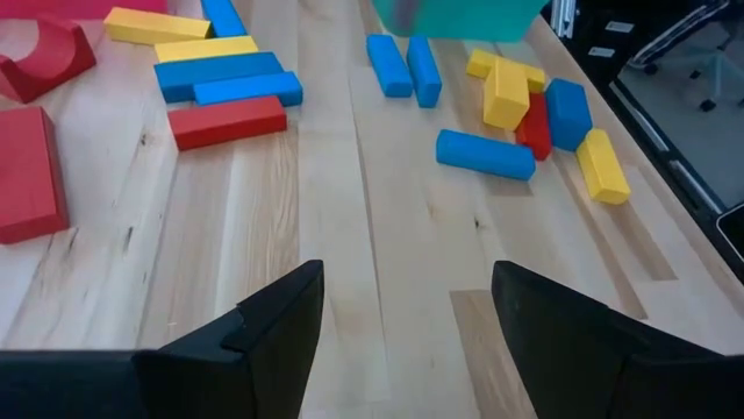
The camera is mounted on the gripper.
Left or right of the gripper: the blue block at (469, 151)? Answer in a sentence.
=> Relative to the gripper, the blue block at (469, 151) is on the right.
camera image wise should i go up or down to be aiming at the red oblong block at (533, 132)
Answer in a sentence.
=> For the jaws to point directly at the red oblong block at (533, 132), the camera frame direction is up.
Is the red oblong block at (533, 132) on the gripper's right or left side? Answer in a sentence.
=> The red oblong block at (533, 132) is positioned to the gripper's right.
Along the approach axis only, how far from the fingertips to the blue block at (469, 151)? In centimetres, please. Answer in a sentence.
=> Looking down the gripper's axis, the fingertips are behind the blue block at (469, 151) by 18.7 cm.
